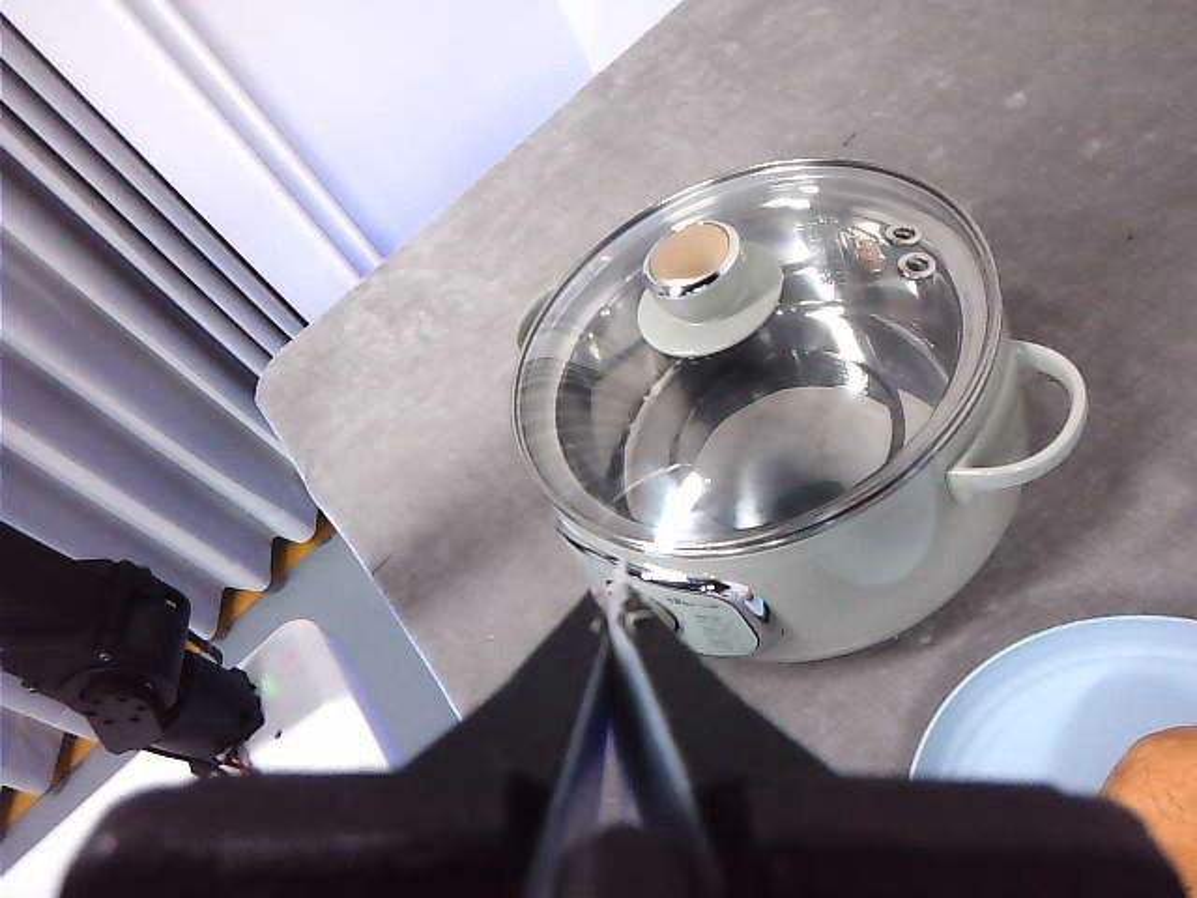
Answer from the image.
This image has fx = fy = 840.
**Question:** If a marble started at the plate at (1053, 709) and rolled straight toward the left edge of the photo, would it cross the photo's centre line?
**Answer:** yes

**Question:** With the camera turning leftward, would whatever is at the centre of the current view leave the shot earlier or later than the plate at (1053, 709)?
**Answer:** later

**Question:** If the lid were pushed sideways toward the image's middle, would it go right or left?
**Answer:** left

